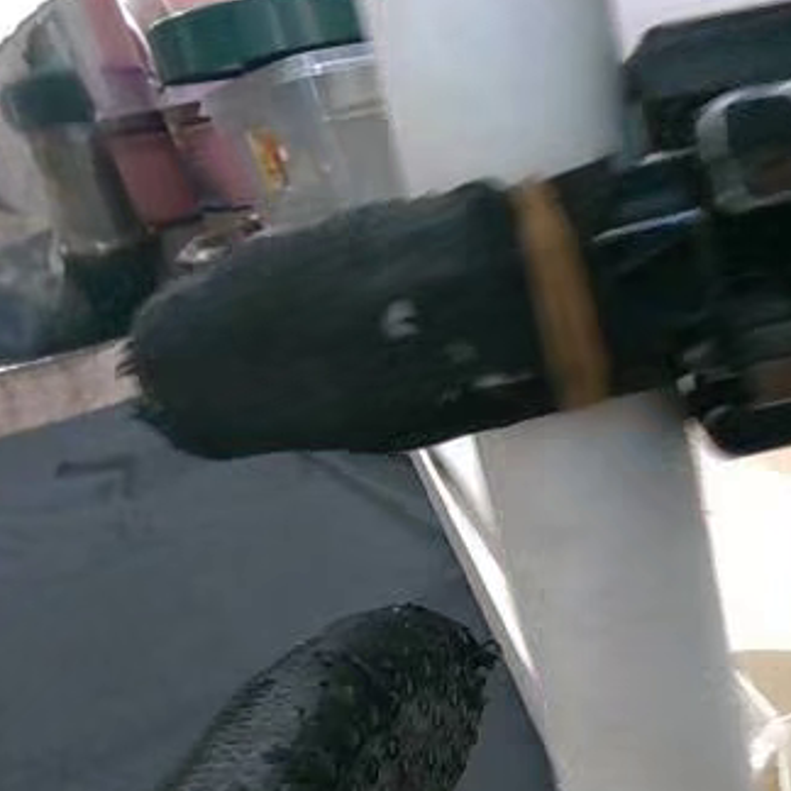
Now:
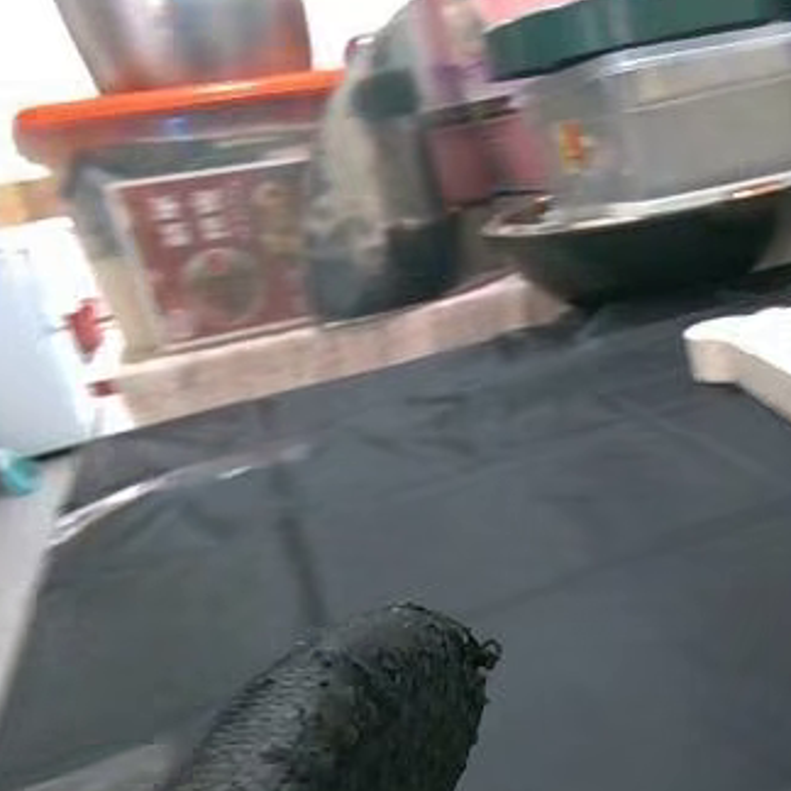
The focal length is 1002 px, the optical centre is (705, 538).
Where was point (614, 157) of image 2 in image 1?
[315, 170]
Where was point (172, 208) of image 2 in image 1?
out of view
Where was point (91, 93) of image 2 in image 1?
out of view
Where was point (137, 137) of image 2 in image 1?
out of view
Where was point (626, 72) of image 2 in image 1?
[317, 75]
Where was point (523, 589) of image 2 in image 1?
[162, 718]
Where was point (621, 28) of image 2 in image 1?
[309, 25]
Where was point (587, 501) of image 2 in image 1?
[260, 589]
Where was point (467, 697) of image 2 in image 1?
on the gripper
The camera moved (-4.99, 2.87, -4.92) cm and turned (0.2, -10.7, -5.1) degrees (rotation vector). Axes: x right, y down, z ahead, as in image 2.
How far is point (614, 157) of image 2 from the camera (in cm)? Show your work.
In image 1: (315, 170)
Lens distortion: small
Corrected for the turn = (315, 170) rotated by (-0.2, 10.7, 5.1) degrees = (550, 168)
Shift in x = 550 - 614 = -64 px
Pixels from centre = 550 - 705 = -155 px
Depth = (focal length * move right - pixels from centre * move ahead) / shift = (1002 * (-4.99) - (-155) * (-4.92)) / (-64) = (-4999.98 - 762.6) / (-64) = -5762.58 / (-64) = 90.0 cm
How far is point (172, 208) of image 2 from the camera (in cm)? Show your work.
In image 1: out of view, so can't triangulate
Estimated depth: about 101.9 cm
